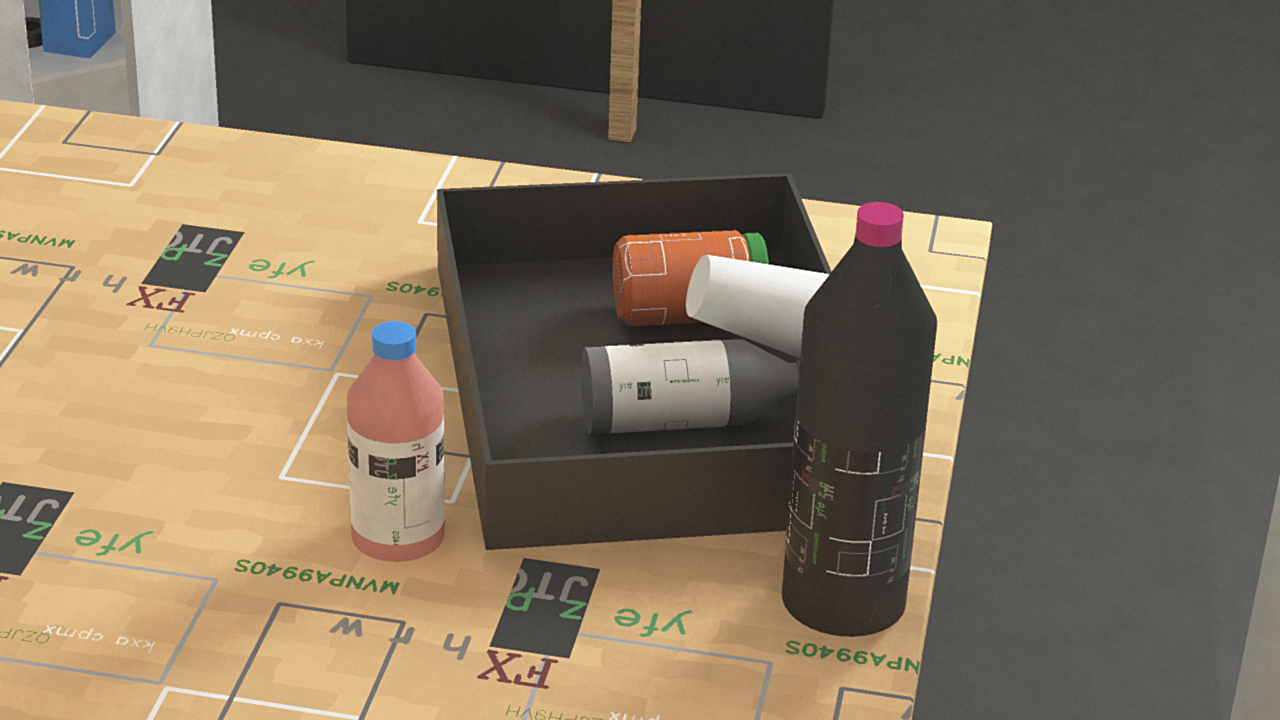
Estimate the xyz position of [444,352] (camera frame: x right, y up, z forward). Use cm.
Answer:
(-15.7, 0.6, 209.2)

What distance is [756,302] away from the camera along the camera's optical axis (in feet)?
6.50

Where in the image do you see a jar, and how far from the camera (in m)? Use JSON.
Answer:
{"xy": [669, 271], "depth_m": 2.085}

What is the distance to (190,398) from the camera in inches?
79.68

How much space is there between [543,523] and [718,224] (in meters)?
0.44

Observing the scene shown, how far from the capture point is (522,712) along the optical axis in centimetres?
172.5

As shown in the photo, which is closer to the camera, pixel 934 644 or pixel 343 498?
pixel 343 498

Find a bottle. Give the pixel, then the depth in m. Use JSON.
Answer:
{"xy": [681, 385], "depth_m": 1.963}

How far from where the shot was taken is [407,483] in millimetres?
1822

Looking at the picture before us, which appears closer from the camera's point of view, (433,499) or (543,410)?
(433,499)

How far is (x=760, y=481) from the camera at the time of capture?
6.157ft

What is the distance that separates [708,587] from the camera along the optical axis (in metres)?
1.84

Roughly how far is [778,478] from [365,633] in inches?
12.53

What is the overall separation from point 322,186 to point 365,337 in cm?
25.5

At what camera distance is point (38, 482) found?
1924mm

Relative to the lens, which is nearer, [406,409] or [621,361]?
[406,409]

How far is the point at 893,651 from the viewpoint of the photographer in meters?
1.79

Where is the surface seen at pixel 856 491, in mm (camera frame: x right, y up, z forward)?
(144, -88, 1736)

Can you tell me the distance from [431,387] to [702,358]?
0.826 feet
